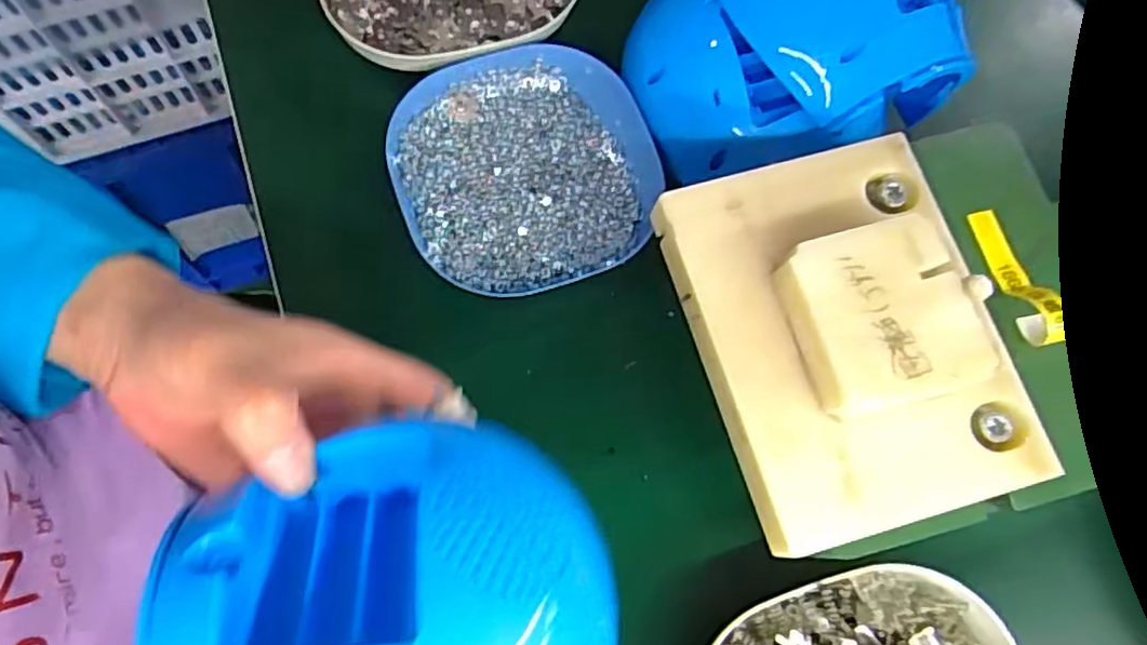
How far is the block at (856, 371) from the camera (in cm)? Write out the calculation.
Edges: (786, 162), (919, 523)
Actual size ~ 14.7 cm
Apparent size = sqrt((919 - 786)**2 + (523 - 162)**2) = 385 px
Focal length ~ 730 px
Distance = focal length * actual size / apparent size = 730 * 14.7 / 385 = 27.9 cm
